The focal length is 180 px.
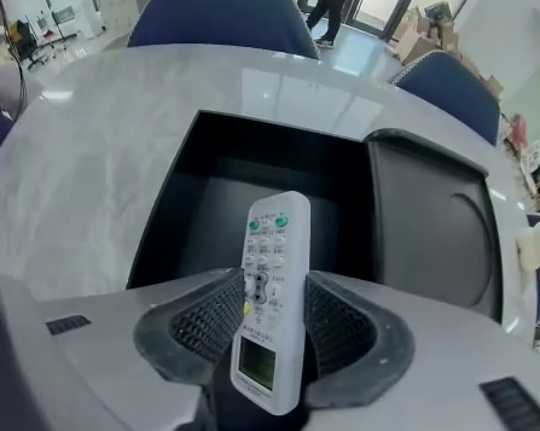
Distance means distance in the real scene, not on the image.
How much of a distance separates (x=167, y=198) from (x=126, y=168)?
4.00 inches

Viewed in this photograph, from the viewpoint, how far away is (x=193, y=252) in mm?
135

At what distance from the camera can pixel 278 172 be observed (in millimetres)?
156

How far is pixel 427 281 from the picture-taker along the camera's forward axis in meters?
0.083

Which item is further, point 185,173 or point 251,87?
point 251,87

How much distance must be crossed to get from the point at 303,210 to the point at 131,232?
14.0 cm

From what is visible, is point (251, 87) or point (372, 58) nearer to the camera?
point (251, 87)

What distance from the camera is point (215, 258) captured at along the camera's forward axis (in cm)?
13.6

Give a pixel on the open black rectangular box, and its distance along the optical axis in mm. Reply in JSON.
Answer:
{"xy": [202, 197], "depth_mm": 146}

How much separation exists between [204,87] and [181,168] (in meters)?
0.158

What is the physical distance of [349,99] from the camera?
0.216 meters

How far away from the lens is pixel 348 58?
155.9 cm

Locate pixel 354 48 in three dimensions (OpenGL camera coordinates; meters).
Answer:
(1.145, 2.180, -1.684)

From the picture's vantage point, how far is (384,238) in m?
0.086

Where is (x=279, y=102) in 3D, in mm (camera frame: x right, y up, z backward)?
(12, 138, -195)

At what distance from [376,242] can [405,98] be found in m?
0.337

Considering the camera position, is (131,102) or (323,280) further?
(131,102)

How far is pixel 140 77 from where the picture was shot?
0.183 metres
